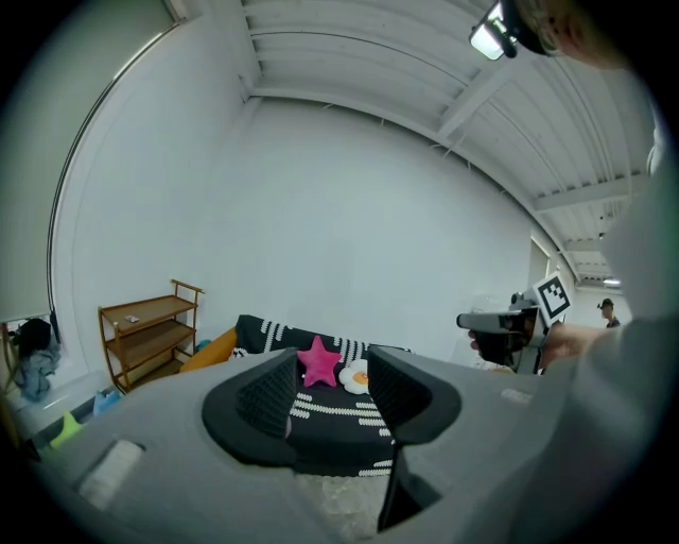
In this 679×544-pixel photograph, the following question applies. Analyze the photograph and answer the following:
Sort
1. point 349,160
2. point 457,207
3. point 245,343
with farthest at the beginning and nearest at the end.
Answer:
point 457,207
point 349,160
point 245,343

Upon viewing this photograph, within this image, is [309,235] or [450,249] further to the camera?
[450,249]

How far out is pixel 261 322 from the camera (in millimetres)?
1228

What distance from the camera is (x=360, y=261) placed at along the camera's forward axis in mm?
1377

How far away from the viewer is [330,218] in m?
1.345

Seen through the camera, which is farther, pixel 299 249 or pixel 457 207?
pixel 457 207

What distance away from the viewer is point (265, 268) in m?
1.271

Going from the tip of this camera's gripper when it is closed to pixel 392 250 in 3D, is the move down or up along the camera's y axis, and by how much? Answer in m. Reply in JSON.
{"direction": "up", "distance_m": 0.268}

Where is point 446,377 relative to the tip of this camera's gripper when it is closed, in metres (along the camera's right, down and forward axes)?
(0.035, -0.012, -0.060)

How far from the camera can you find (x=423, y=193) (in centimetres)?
148.4

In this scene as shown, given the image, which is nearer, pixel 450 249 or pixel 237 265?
pixel 237 265

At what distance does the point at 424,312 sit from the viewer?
57.63 inches

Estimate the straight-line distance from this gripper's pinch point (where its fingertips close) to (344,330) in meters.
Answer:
1.314

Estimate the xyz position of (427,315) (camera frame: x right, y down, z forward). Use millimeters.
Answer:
(892, 417, 1467)

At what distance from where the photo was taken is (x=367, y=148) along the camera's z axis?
55.01 inches

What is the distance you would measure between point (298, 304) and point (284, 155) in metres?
1.386

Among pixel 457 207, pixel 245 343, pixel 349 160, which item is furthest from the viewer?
pixel 457 207

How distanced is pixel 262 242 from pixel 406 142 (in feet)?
6.248

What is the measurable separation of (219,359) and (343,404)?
87.4 centimetres

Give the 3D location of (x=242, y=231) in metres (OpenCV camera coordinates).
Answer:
(-0.822, -0.366, 1.238)

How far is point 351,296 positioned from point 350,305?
74 millimetres

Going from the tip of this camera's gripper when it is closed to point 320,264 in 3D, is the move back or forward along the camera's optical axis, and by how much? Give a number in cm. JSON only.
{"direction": "forward", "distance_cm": 122.1}

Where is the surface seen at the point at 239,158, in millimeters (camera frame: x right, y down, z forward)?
(-952, -1107, 1206)

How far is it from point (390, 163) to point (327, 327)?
68.47 inches

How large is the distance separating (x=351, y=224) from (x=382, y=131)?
1.237m

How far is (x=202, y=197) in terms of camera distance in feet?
3.786

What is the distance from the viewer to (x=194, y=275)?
3.834ft
